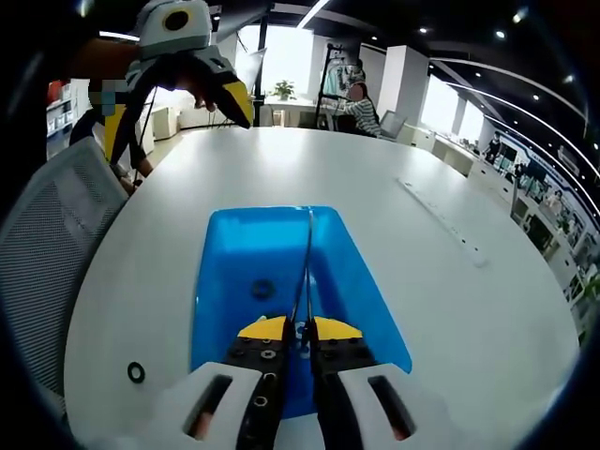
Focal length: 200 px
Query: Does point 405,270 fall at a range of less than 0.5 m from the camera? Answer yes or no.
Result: Yes
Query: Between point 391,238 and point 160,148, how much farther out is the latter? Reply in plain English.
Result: by 2.413 m
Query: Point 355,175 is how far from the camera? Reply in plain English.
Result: Approximately 0.410 m.
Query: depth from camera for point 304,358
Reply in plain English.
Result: It's about 0.129 m away.
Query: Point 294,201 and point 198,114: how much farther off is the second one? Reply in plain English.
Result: Point 198,114 is 3.187 m farther back.
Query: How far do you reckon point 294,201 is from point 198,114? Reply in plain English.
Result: My estimate is 4.691 m.
